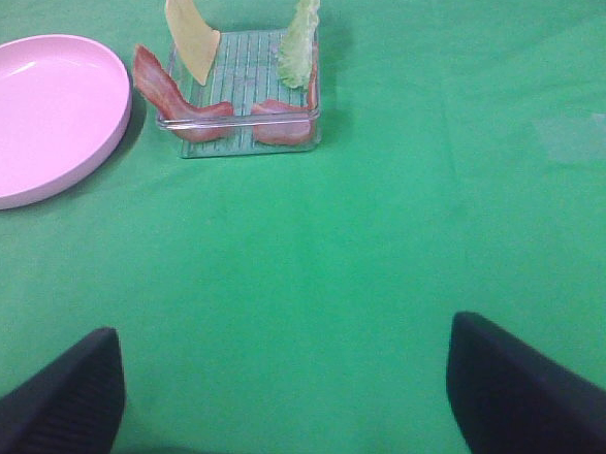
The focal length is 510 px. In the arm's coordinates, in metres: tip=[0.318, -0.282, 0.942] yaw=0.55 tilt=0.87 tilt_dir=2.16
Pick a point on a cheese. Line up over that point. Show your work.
Cheese: at (196, 39)
Where the gripper would land: (285, 449)
Offset right in the image: about -0.079 m
Offset up in the image: about 0.364 m
Image right, in the arm's axes = (cos(yaw), sin(yaw)) = (cos(0.55), sin(0.55)) = (0.853, 0.523)
Image up, in the arm's axes = (-sin(yaw), cos(yaw)) = (-0.523, 0.853)
Move = offset right * image right + offset up * image up = -0.079 * (0.853, 0.523) + 0.364 * (-0.523, 0.853) = (-0.258, 0.269) m
Goal = tip + move = (0.318, -0.282) + (-0.258, 0.269) = (0.060, -0.013) m
Length of the move = sqrt((-0.258)^2 + 0.269^2) = 0.373 m
Lined up before the move (within 0.02 m)? 0.373 >= 0.02, so no
